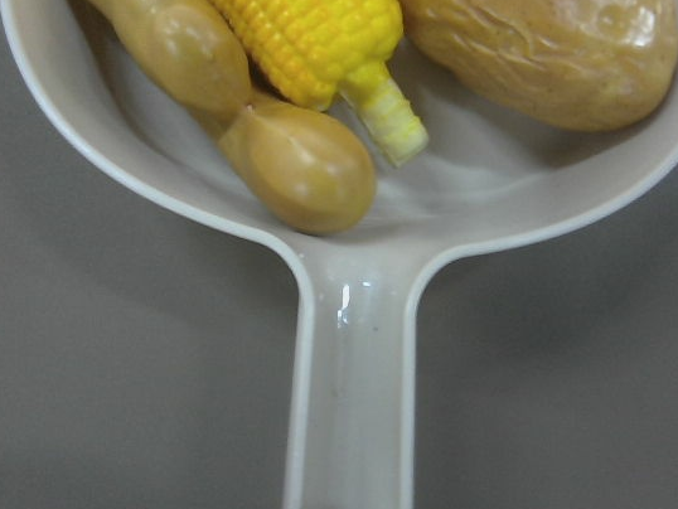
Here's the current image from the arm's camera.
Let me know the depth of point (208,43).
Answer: Approx. 16.8 centimeters.
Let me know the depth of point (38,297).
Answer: Approx. 21.0 centimeters.
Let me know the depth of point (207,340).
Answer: Approx. 21.4 centimeters.
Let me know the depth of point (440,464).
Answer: Approx. 22.2 centimeters.
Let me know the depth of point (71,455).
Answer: Approx. 21.2 centimeters.
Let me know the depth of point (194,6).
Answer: Approx. 17.1 centimeters.
